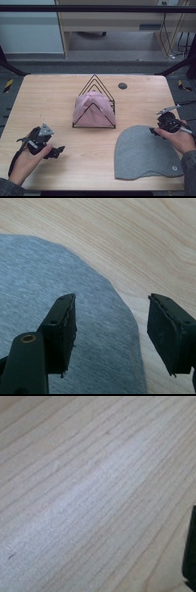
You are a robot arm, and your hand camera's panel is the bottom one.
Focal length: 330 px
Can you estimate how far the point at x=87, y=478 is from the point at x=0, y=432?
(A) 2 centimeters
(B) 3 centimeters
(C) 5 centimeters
C
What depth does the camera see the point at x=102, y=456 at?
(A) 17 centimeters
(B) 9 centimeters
A
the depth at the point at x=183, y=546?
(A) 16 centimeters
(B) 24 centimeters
A
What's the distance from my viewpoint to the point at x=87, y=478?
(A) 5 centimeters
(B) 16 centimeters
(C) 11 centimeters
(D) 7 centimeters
B
